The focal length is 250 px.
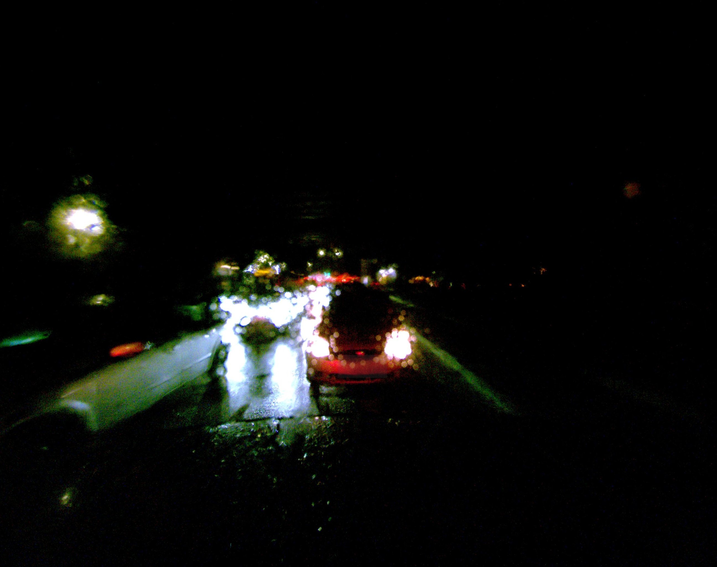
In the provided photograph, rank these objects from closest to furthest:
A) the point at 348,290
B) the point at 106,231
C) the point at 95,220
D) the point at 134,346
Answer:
1. the point at 134,346
2. the point at 348,290
3. the point at 106,231
4. the point at 95,220

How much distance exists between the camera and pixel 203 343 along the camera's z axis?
12.6 ft

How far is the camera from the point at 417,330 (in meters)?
7.97

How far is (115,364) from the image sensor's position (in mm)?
2381

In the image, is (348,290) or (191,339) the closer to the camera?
(191,339)

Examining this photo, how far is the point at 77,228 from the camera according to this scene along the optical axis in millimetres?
10701

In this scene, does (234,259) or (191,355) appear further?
(234,259)

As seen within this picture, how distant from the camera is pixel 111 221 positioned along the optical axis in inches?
519

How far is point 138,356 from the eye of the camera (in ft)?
8.66

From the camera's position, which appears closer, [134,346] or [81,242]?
[134,346]

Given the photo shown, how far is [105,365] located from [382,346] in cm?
300

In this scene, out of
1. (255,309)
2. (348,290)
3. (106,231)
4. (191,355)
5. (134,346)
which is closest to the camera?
(134,346)

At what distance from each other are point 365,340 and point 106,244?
15.0 meters

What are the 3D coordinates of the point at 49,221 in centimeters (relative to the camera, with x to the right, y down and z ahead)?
(-1202, -253, 976)

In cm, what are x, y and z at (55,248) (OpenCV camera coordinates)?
(-1199, -149, 990)

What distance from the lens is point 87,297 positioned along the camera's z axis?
1110 centimetres

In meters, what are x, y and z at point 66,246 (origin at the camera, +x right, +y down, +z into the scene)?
(-11.98, -1.63, 10.29)

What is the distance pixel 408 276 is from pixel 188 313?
72.2 meters

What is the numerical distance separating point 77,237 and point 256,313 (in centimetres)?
948

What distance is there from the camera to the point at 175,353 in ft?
10.8

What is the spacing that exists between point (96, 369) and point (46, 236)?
12.3 metres

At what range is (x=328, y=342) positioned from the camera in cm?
374

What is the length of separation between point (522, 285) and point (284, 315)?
47916mm
